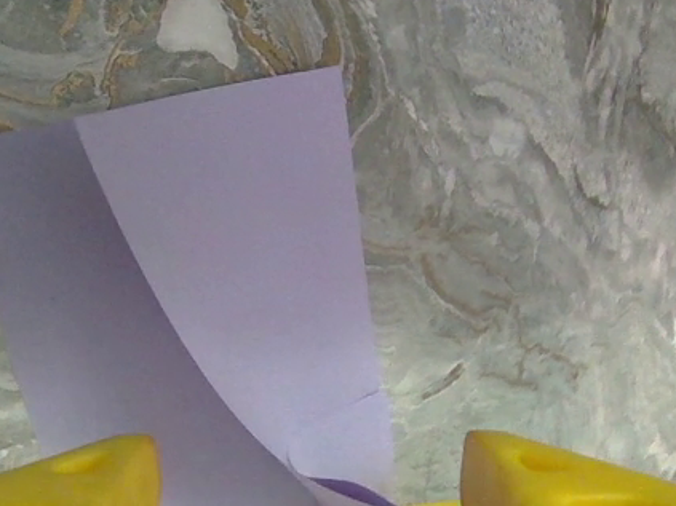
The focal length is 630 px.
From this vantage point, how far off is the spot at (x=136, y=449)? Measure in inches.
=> ~3.3 inches.
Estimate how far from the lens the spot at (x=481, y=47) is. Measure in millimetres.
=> ~217 millimetres.
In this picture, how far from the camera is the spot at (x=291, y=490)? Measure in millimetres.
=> ~184 millimetres.
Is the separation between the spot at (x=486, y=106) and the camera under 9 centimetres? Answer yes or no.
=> No.
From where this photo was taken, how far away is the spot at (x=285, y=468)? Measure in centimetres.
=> ~18.0 centimetres.
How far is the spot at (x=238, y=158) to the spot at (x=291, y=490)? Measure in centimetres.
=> ~9.8 centimetres.
